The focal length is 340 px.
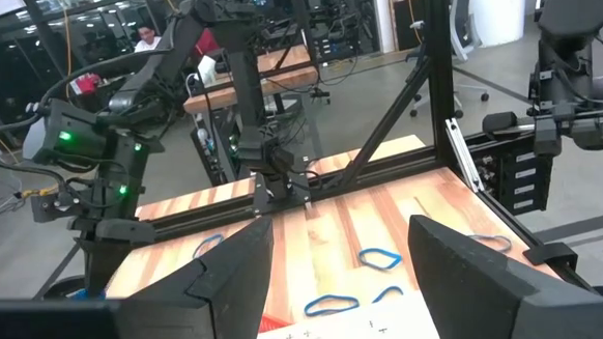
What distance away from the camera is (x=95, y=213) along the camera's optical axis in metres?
0.423

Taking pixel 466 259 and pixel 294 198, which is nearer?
pixel 466 259

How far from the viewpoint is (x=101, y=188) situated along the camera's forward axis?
1.412 ft

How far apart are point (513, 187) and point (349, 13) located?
5.177ft

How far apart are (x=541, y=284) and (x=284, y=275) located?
531mm

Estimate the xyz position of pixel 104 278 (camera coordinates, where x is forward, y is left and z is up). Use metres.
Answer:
(0.435, 0.252, -0.139)

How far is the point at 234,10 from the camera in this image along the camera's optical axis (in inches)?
22.55

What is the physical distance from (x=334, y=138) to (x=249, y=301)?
115.19 inches

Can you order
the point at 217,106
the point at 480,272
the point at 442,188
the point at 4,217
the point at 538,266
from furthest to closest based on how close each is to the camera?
the point at 4,217 > the point at 217,106 > the point at 442,188 > the point at 538,266 > the point at 480,272

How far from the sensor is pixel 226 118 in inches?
92.60

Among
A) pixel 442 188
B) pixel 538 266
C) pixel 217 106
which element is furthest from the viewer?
pixel 217 106

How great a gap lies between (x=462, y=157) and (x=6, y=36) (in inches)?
221.67

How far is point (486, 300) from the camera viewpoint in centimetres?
6.6

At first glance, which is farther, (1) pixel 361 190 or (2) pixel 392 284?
(1) pixel 361 190

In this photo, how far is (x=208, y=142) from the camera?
2.371m

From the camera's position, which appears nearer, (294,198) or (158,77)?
(158,77)

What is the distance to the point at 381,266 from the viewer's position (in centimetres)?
51.6

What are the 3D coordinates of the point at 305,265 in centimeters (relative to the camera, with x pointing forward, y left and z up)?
(56.8, -0.7, -16.3)

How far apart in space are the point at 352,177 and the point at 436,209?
0.613 ft

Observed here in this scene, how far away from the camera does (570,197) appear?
1.726 metres

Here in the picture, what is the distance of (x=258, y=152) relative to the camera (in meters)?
0.653

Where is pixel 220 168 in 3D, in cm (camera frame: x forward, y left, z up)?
(249.9, 59.6, 0.8)

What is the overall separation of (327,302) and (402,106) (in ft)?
1.289
